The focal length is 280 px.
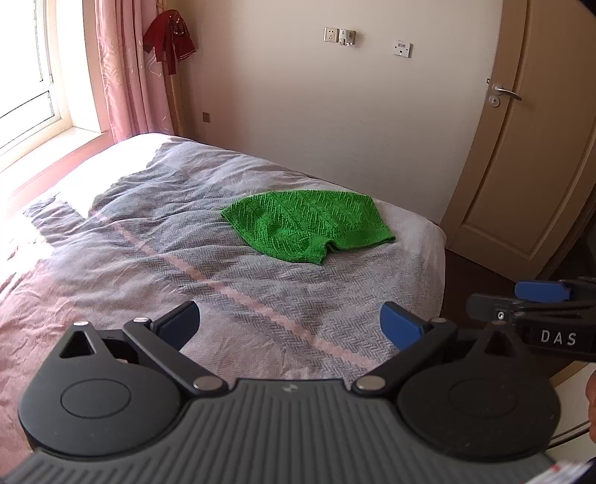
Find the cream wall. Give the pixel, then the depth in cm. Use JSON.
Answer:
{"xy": [298, 111], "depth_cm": 172.5}

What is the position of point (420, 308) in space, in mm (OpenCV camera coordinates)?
(316, 168, 599)

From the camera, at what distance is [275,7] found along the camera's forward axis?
4.207 feet

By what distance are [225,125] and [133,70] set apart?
3.002 ft

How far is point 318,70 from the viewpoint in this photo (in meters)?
1.463

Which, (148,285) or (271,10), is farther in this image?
(271,10)

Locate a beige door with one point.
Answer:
[528,168]

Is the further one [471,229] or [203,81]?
[203,81]

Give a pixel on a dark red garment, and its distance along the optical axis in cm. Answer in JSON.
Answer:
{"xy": [169, 37], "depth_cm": 136.8}

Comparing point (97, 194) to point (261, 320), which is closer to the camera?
point (261, 320)

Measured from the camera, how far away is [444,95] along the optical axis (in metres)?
1.167

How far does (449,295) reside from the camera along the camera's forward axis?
128.8 centimetres

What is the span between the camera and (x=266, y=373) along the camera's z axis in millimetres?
456

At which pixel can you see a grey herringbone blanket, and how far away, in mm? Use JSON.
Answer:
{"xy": [237, 305], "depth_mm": 565}

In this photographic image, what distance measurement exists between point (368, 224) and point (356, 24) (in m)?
1.206

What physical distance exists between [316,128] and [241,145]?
708 mm

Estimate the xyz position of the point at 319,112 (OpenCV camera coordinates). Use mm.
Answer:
(193, -807, 1648)

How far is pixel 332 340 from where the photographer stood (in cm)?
52.0

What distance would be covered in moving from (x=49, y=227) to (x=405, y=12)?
1860 mm

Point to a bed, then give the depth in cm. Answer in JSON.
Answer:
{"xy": [186, 261], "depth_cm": 64.8}

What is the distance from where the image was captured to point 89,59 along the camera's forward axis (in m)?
1.226

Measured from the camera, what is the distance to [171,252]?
66.6 centimetres

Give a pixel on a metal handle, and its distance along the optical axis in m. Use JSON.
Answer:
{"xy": [504, 91], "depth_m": 0.878}
